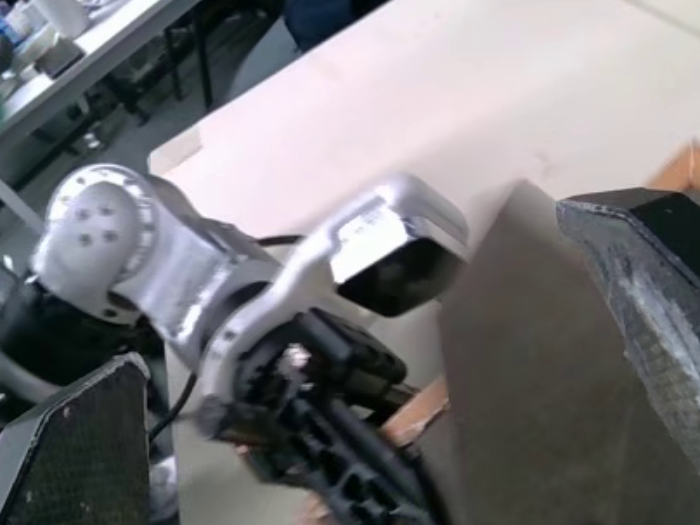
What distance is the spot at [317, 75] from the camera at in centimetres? 61.9 centimeters.
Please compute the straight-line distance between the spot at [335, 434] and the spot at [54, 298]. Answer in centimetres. 17.1 centimeters.
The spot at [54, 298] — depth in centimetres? 31.7 centimeters.
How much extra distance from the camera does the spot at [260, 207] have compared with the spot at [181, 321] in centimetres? 22.0 centimeters.
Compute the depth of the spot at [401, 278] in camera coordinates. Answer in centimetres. 22.4 centimeters.
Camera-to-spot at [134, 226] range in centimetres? 30.1 centimeters.
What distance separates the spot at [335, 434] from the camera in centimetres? 22.2 centimeters.
